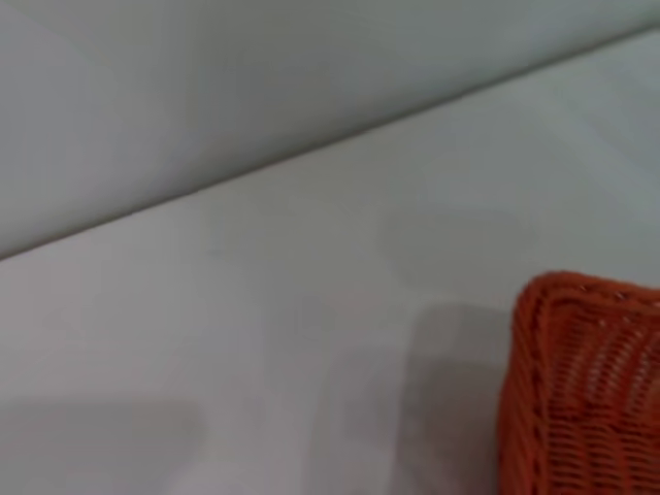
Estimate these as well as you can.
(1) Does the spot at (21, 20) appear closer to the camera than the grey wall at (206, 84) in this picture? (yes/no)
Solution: Yes
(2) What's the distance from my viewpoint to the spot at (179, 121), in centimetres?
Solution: 37.8
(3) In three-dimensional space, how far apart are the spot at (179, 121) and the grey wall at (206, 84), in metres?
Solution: 0.029
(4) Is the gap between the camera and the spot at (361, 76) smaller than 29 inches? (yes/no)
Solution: Yes
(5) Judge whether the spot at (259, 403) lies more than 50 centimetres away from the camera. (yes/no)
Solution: No
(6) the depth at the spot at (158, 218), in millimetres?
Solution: 410
